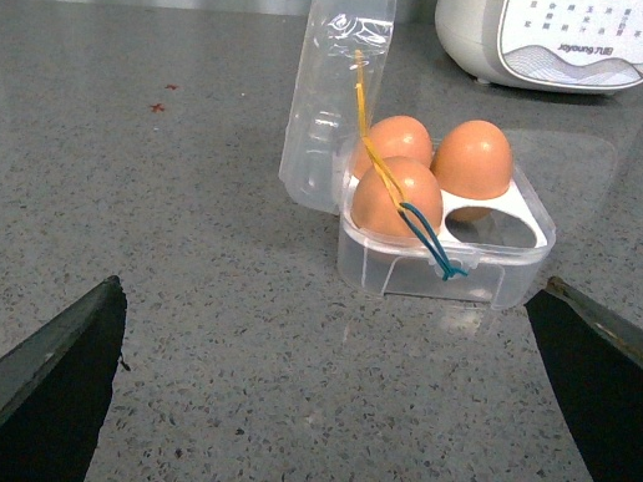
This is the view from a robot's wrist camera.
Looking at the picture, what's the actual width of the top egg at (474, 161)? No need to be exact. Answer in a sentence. To fit around the top egg at (474, 161), the fingers should spread 4 centimetres.
